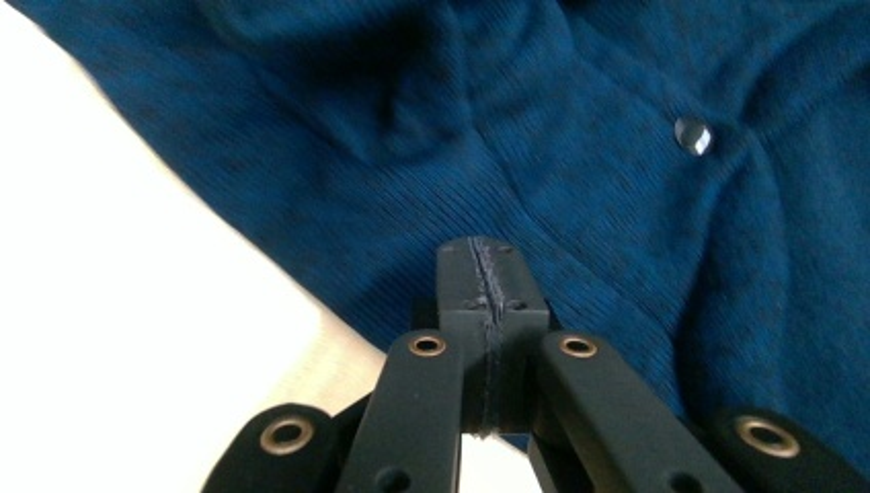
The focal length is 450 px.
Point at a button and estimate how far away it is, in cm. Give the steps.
Pixel: (694, 134)
Edges: (678, 119), (707, 148)
Span in the image = √((707 − 678)² + (148 − 119)²) = 41 px
True span ≈ 1.5 cm
Distance = focal length × true span ÷ span in the image = 450 × 1.5 ÷ 41 = 16.5 cm
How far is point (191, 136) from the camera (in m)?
0.119
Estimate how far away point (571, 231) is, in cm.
13.8
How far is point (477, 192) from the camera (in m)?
0.127
